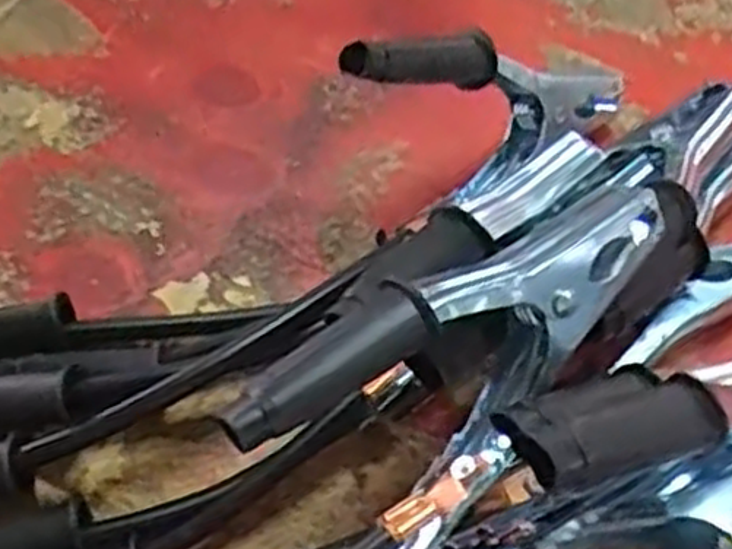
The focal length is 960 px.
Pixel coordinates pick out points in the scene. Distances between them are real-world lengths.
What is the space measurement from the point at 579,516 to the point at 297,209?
0.608 ft

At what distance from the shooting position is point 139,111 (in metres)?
0.430

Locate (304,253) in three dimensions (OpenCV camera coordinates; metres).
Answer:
(-0.026, -0.009, 0.398)

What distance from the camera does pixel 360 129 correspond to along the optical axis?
0.433m

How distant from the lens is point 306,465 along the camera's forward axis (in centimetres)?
34.0

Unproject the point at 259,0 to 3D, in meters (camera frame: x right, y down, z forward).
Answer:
(-0.053, -0.134, 0.476)

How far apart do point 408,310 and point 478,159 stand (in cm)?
18.2

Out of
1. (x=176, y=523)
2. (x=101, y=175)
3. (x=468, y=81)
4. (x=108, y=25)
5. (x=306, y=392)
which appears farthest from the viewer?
(x=108, y=25)

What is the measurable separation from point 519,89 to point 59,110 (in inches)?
7.99

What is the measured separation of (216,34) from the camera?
46.0cm

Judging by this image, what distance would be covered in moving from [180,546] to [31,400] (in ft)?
0.237

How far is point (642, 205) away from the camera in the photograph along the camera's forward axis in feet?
0.961

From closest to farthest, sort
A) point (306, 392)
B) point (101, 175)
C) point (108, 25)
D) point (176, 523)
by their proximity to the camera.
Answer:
point (306, 392), point (176, 523), point (101, 175), point (108, 25)

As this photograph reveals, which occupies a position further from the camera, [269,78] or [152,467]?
[269,78]

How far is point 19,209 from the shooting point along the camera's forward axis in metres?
0.398

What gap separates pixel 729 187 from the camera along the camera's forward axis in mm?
394

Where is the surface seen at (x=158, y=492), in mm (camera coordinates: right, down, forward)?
(-74, 78, 338)

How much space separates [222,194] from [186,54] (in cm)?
8.1

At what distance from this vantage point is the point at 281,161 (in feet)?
1.382

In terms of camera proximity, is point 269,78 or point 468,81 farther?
point 269,78

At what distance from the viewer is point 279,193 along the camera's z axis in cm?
41.3

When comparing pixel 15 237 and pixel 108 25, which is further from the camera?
pixel 108 25

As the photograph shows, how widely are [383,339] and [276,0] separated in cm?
27.9
